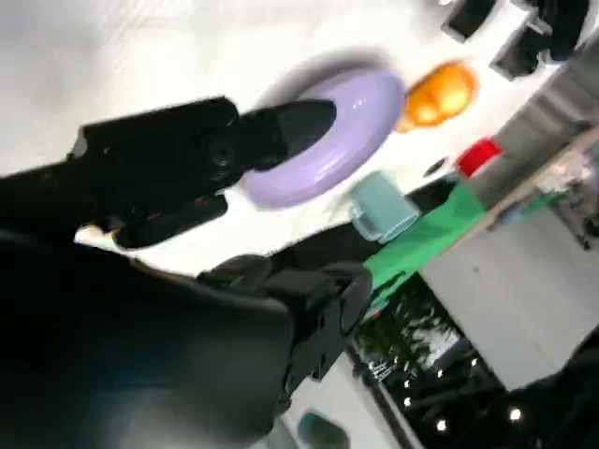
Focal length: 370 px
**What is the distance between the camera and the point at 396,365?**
That's 14 ft.

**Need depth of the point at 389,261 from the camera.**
3 ft from the camera.

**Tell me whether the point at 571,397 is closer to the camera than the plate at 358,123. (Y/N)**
N

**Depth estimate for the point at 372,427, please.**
Approximately 7 ft.

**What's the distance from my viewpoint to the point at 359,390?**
7 ft, roughly.

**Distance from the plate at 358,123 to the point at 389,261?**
It's about 2 ft.

